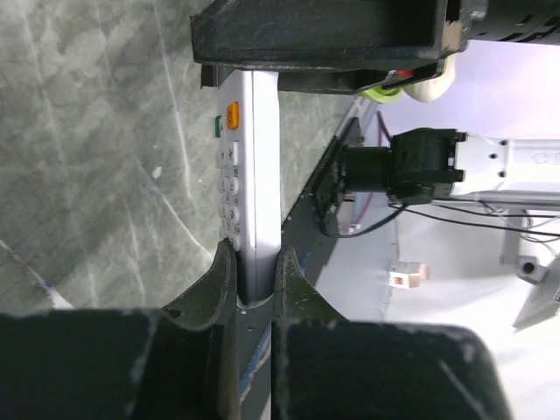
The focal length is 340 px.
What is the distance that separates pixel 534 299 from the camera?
2.393ft

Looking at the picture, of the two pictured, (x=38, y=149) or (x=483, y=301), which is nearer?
(x=38, y=149)

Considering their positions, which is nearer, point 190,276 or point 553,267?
point 190,276

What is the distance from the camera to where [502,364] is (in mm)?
1138

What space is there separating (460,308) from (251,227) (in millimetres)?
1170

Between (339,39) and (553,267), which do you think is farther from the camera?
(553,267)

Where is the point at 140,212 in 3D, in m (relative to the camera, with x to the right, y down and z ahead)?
(-0.080, 0.000, 0.198)

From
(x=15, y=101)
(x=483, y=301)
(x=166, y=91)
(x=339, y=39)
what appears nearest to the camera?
(x=339, y=39)

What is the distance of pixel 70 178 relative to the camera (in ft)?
0.531

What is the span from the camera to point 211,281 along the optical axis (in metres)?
0.097

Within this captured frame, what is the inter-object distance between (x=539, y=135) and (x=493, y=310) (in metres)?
0.652

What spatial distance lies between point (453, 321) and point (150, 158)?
1186 mm

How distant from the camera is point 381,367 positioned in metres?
0.031

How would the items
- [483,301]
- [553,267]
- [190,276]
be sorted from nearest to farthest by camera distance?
[190,276], [553,267], [483,301]

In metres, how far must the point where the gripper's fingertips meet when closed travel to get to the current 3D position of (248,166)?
0.043

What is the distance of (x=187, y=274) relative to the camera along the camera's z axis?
0.236m

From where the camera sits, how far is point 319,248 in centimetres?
43.4

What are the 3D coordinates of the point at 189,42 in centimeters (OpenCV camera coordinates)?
(-5.9, -11.2, 22.4)

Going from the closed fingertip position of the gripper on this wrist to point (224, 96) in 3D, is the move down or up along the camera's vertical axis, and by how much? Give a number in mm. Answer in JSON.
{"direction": "up", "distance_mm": 65}

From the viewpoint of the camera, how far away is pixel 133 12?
0.612 feet

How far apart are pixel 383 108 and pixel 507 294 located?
0.726 m

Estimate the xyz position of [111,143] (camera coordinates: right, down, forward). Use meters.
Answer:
(-0.088, -0.037, 0.180)

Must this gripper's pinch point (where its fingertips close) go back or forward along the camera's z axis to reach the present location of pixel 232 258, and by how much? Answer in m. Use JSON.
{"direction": "back", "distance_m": 0.031}

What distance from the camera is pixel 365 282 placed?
26.36 inches

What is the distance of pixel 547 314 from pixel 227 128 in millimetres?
721

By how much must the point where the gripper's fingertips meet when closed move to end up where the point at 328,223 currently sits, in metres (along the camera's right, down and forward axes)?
(0.070, -0.003, 0.291)

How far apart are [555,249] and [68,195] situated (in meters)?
0.888
